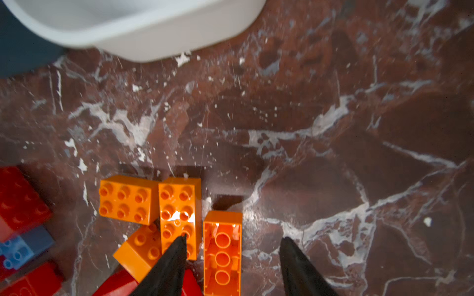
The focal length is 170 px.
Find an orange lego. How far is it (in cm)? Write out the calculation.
Position in the image: (223, 223)
Edge pixels: (204, 253), (241, 253)
Span in pixels = 241 - 204 = 37 px
Actual span ≈ 3.2 cm
Distance from the camera = focal length × actual span / span in pixels = 170 × 3.2 / 37 = 14.7 cm
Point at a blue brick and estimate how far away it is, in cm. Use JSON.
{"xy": [35, 243], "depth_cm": 17.1}
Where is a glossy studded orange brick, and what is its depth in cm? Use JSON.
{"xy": [129, 194], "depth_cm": 14.6}
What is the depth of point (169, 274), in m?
0.069
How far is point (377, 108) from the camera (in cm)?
13.2
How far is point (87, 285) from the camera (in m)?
0.186
